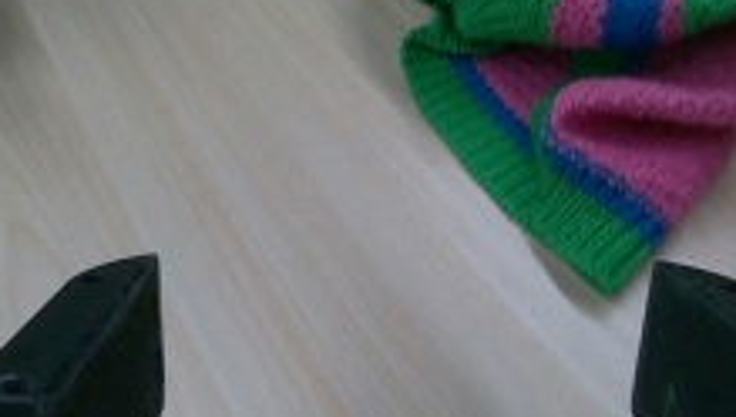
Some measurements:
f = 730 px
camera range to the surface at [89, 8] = 31.0 centimetres
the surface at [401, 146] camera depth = 23.9 centimetres
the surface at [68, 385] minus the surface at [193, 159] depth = -18.7 centimetres
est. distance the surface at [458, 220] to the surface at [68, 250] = 13.1 centimetres
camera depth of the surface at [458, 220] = 22.0 centimetres
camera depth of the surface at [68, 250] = 24.2 centimetres
